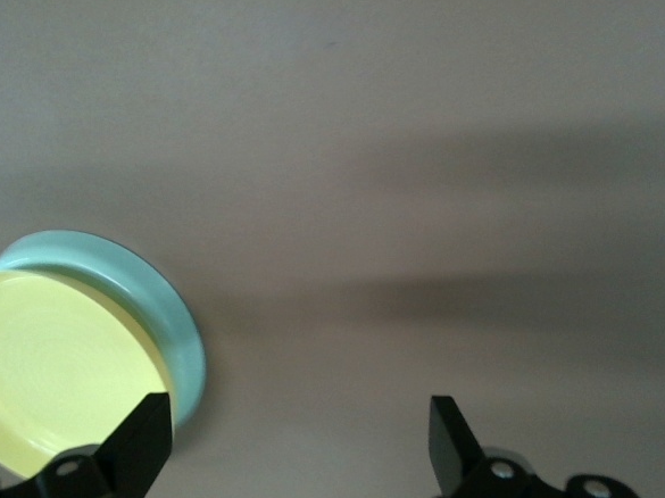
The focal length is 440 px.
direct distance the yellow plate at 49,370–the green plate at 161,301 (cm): 10.9
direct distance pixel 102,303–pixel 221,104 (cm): 14.2
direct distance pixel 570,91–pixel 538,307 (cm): 12.3
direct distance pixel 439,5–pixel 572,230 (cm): 14.1
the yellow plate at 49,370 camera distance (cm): 31.7
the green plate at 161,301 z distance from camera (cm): 29.1
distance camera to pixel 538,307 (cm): 26.3
